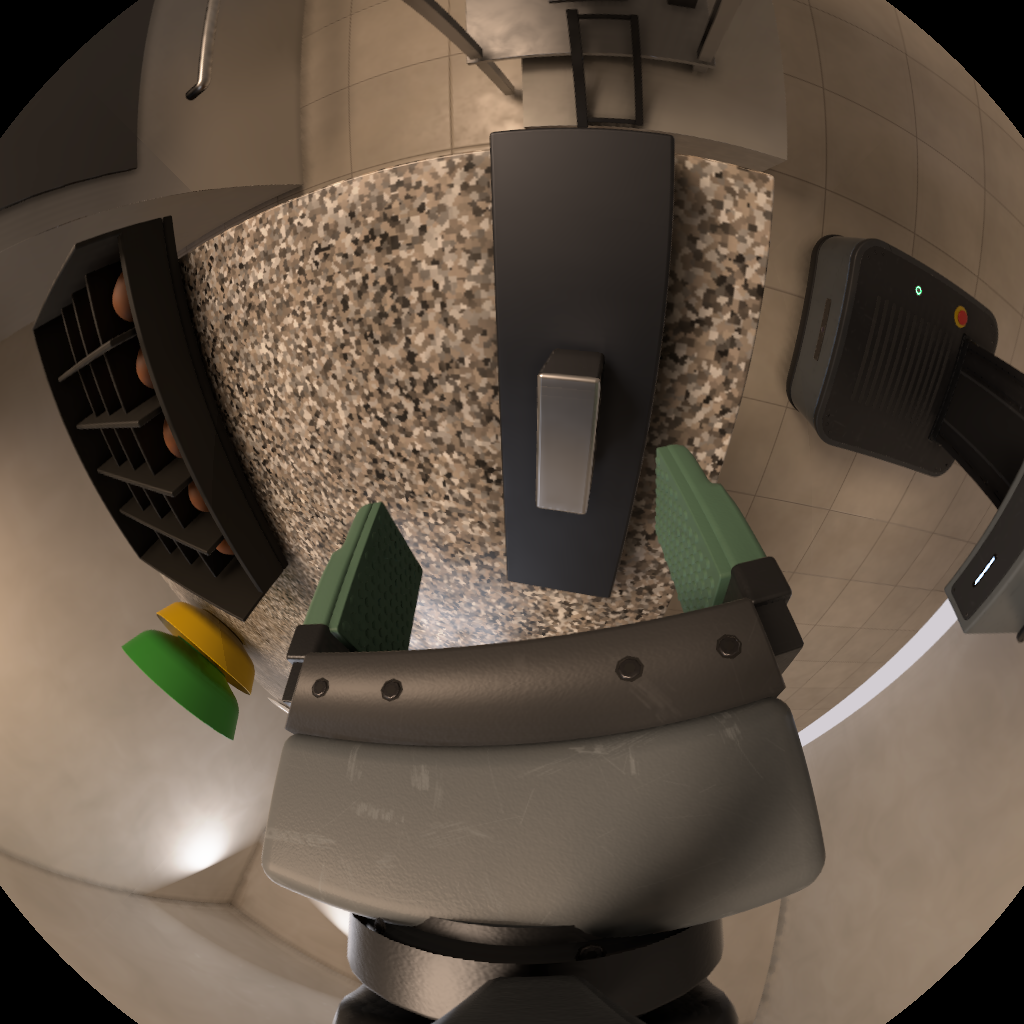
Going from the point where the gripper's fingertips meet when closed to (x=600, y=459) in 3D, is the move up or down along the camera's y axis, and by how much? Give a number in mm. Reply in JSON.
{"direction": "up", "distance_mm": 27}

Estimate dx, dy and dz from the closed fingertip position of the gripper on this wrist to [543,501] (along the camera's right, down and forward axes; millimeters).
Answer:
(9, -6, 27)

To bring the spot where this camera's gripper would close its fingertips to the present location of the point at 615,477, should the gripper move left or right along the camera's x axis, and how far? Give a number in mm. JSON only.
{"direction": "right", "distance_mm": 46}

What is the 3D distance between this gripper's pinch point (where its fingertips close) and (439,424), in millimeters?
115

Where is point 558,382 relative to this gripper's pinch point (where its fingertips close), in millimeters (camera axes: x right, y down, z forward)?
(11, -46, -7)

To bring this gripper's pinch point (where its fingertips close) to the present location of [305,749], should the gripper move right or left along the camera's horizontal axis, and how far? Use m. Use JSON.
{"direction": "left", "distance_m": 0.044}

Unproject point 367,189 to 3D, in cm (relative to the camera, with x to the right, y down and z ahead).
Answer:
(-7.4, -16.6, 13.7)

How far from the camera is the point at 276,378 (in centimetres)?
22.8

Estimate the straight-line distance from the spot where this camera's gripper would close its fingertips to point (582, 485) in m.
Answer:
0.031

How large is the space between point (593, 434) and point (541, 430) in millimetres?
19

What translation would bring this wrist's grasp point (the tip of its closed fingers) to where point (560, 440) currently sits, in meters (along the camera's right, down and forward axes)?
(0.013, -0.028, 0.007)

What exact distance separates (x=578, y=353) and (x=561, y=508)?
0.211 ft

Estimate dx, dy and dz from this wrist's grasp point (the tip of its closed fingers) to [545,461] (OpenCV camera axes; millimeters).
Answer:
(8, -21, 15)

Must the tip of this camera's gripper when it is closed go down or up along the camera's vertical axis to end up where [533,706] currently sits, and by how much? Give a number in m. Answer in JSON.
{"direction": "down", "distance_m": 0.030}

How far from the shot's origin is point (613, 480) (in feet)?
0.599

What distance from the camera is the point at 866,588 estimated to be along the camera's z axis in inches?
41.93

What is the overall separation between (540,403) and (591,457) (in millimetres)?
28

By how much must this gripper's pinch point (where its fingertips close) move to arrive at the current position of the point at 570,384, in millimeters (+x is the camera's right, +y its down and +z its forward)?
(15, -45, -8)

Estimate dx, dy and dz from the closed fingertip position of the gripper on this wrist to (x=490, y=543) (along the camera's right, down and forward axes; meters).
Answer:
(-0.020, 0.021, 0.143)

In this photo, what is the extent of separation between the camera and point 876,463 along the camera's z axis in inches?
31.11
